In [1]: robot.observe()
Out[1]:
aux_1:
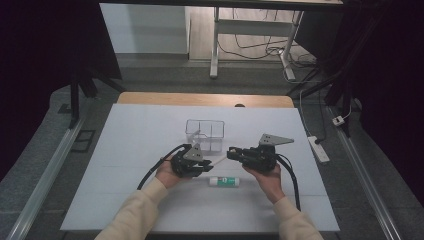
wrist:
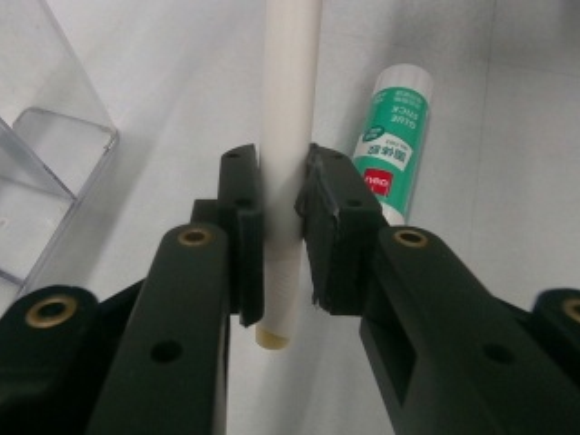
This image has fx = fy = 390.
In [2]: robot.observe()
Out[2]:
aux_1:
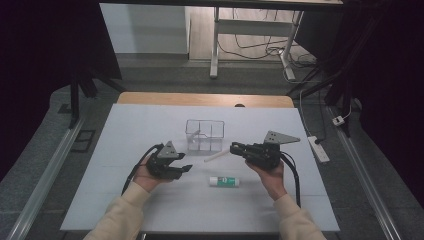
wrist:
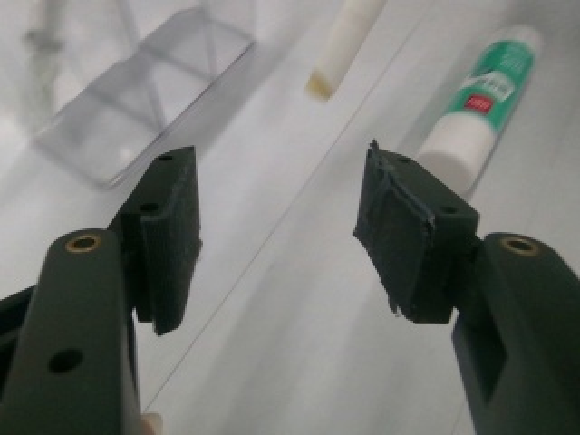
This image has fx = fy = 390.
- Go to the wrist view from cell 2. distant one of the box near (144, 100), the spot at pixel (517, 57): spot at pixel (517, 57)
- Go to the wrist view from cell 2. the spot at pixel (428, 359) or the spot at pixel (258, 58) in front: spot at pixel (428, 359)
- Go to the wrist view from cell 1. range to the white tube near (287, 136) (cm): 9.9
